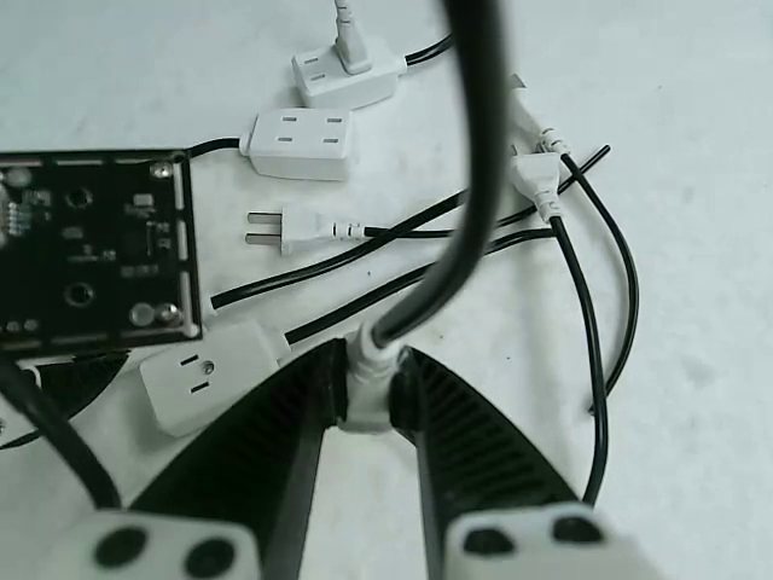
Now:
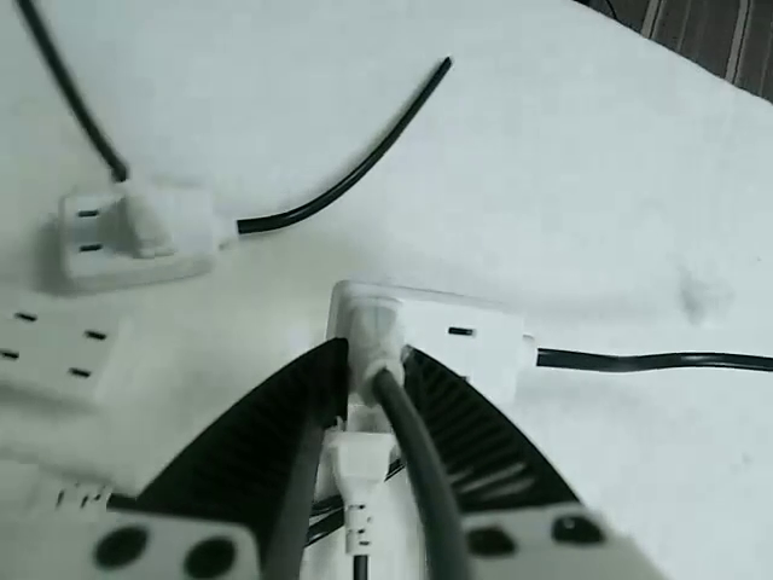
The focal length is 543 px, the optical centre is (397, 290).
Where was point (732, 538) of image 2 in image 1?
out of view
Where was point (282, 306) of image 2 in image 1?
[448, 107]
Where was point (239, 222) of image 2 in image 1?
[406, 57]
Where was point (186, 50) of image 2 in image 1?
out of view
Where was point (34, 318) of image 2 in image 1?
[295, 119]
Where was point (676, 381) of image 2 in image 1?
out of view
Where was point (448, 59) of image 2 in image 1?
out of view
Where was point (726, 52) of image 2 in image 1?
out of view
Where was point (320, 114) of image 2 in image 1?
out of view
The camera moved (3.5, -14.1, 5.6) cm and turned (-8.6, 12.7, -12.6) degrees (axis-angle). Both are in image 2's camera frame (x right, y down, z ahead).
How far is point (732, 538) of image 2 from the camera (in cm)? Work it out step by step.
In image 1: out of view, so can't triangulate
Depth ≈ 23.3 cm
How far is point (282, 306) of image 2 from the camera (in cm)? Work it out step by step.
In image 1: (448, 107)
Lens distortion: small
Without the rotation = (448, 107) rotated by (8.6, -12.7, 12.6) degrees = (378, 15)
Disparity in y = 15 - 306 = -291 px
Pixels from centre = 15 - 290 = -275 px
Depth = (focal length · move down - pixels from centre · move ahead) / disparity = (543 · (-14.1) - (-275) · 5.6) / (-291) = (-7656.3 - (-1540)) / (-291) = -6116.3 / (-291) = 21.0 cm
